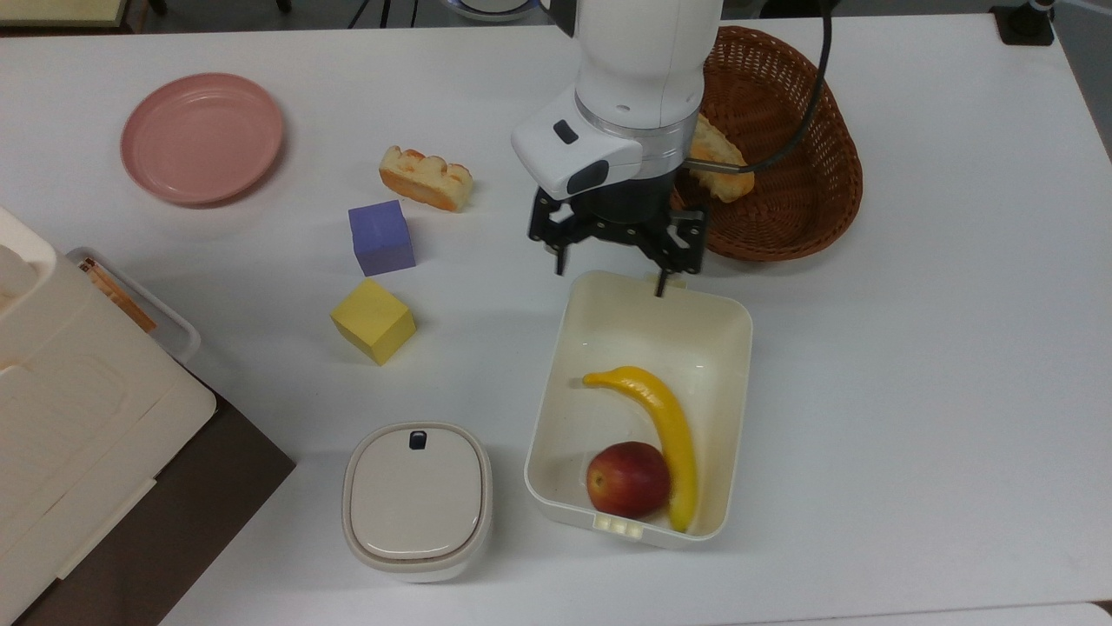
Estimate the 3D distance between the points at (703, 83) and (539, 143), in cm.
11.6
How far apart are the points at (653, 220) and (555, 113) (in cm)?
13.2
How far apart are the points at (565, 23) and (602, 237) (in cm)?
19.2
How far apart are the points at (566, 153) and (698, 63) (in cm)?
10.1
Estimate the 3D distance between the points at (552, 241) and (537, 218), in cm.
2.9
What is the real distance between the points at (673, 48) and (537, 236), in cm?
24.5
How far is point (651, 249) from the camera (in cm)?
63.7
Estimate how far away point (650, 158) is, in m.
0.527
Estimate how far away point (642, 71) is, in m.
0.467
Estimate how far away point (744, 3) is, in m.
0.560
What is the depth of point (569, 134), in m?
0.521
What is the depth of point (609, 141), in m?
0.512
